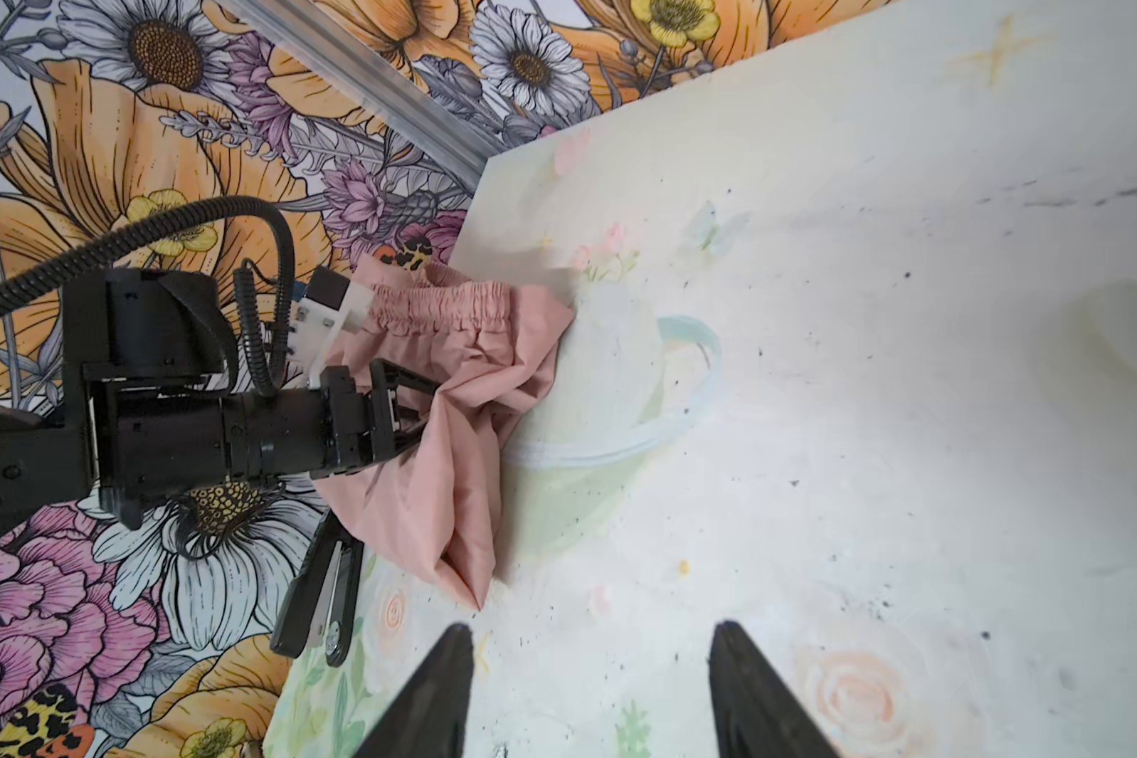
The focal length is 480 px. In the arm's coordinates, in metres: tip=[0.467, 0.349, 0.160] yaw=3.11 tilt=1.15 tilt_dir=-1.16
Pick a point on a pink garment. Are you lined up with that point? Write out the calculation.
Pink garment: at (473, 335)
Going straight down, the gripper lands at: (844, 652)
Offset right in the picture ≈ -0.214 m
Offset up in the picture ≈ 0.210 m
Picture right, in the arm's axes = (cos(yaw), sin(yaw)) = (cos(3.11), sin(3.11)) = (-1.000, 0.032)
Picture up, in the arm's axes = (-sin(yaw), cos(yaw)) = (-0.032, -1.000)
Move = offset right × picture right + offset up × picture up = -0.214 × (-1.000, 0.032) + 0.210 × (-0.032, -1.000) = (0.207, -0.217) m
Target = tip + move = (0.467, 0.349) + (0.207, -0.217) = (0.674, 0.132) m
Length of the move = √(0.207² + (-0.217)²) = 0.300 m
Lined up (within 0.02 m)? 0.300 ≥ 0.02, so no
